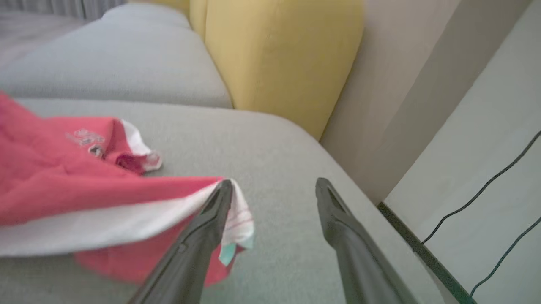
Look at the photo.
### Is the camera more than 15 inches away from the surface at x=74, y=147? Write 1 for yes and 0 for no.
0

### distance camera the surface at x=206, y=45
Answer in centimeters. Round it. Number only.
119

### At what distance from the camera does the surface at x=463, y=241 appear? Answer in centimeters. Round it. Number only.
59

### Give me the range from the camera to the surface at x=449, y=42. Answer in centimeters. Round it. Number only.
44

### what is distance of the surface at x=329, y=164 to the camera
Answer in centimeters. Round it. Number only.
38

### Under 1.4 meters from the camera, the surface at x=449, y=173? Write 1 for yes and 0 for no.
1

